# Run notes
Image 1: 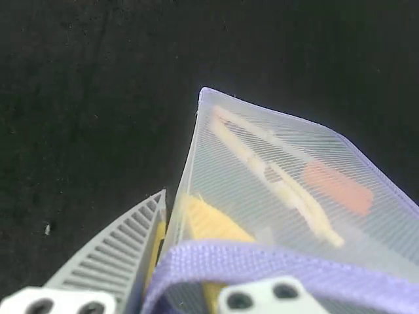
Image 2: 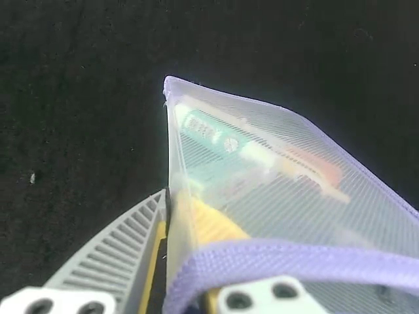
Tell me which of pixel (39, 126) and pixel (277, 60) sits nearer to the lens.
pixel (39, 126)

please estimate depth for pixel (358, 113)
37.1 centimeters

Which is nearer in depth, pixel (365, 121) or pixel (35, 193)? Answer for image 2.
pixel (35, 193)

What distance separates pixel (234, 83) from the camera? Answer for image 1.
30.0 centimeters

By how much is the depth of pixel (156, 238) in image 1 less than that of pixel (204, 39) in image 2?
21.2 centimeters

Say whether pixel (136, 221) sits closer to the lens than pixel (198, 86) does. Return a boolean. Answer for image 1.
true

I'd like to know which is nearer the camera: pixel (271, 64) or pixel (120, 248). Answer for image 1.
pixel (120, 248)

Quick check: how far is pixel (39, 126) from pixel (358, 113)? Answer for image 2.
36.0 centimeters

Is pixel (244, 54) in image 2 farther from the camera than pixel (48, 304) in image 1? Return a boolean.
true

